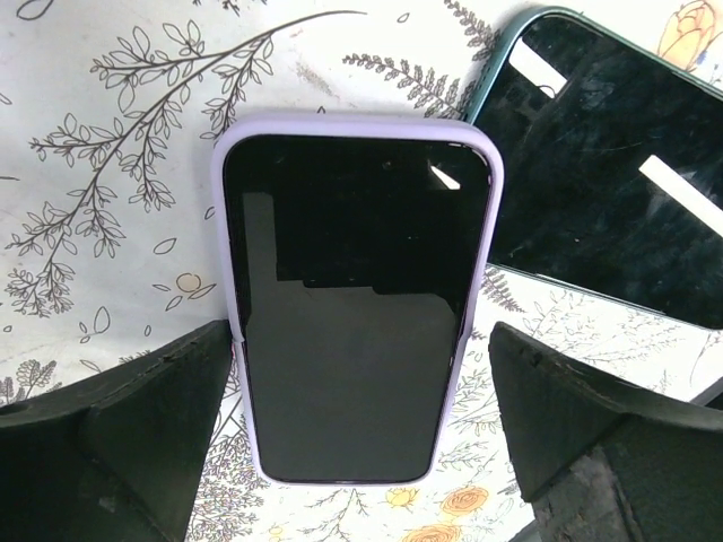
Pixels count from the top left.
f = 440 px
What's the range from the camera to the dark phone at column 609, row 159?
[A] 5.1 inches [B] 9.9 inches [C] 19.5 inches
[A]
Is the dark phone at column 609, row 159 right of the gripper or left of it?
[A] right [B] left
[A]
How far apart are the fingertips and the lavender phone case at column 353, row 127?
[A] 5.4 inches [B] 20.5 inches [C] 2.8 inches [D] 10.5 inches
[C]
